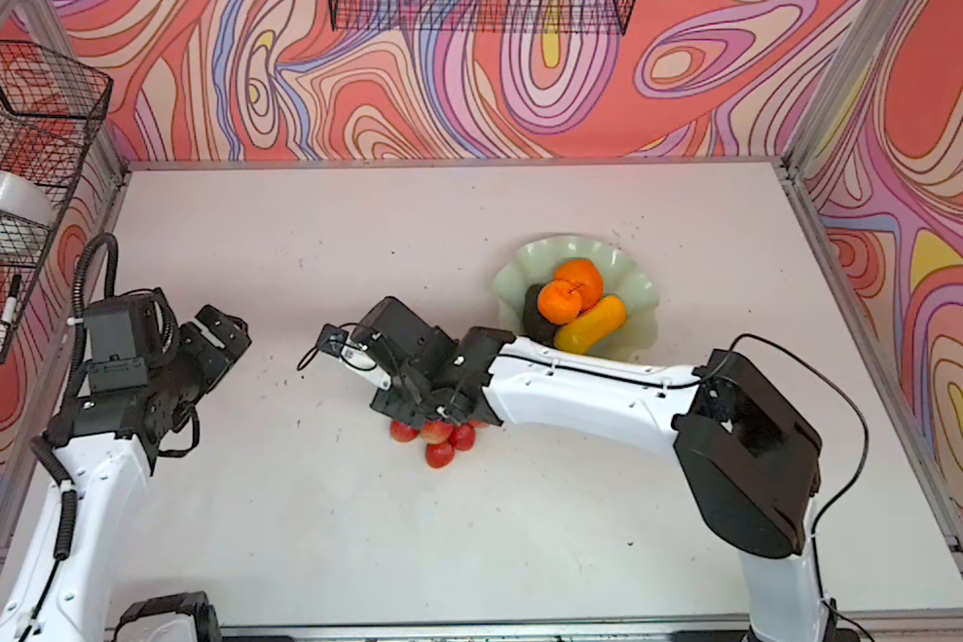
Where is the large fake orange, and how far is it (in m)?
(584, 274), 1.025 m
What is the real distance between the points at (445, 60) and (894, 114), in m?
0.68
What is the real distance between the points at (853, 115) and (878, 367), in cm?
39.7
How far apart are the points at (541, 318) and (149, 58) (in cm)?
72.2
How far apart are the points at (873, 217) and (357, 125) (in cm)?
82.4
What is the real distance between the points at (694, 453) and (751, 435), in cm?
8.9
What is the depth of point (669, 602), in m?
0.80
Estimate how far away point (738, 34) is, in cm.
110.3
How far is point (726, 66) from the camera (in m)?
1.15
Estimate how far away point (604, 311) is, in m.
0.99
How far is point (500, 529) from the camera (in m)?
0.85
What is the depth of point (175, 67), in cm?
113.4
